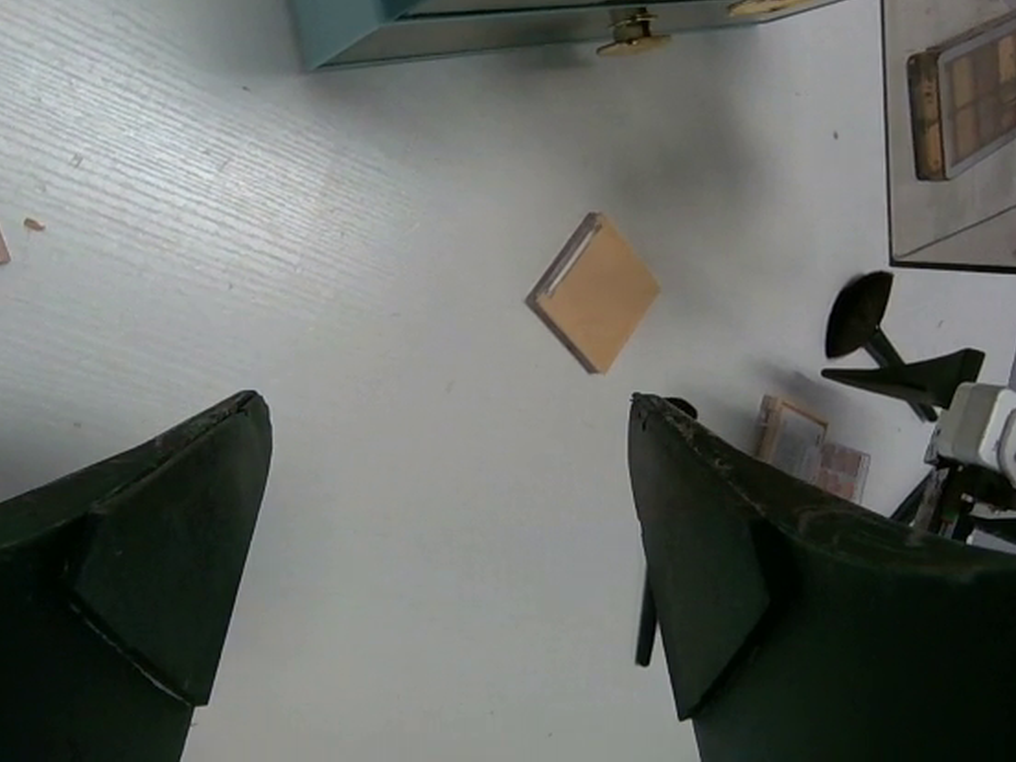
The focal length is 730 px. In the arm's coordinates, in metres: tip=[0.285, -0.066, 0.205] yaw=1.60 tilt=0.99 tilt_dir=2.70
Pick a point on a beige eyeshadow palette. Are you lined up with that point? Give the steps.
Beige eyeshadow palette: at (983, 85)
Going straight down, the gripper lands at: (202, 349)
Error right in the picture: about 0.270 m
Error up in the picture: about 0.112 m
Picture right, in the arm's axes = (cos(yaw), sin(yaw)) = (cos(1.60), sin(1.60)) = (-0.029, 1.000)
Picture up, in the arm's axes = (-sin(yaw), cos(yaw)) = (-1.000, -0.029)
Move = error right * picture right + error up * picture up = 0.270 * (-0.029, 1.000) + 0.112 * (-1.000, -0.029) = (-0.120, 0.267) m
Goal = tip + move = (0.285, -0.066) + (-0.120, 0.267) = (0.165, 0.201) m
Length of the move = sqrt((-0.120)^2 + 0.267^2) = 0.293 m
Lined up (within 0.02 m)? 0.293 >= 0.02, so no
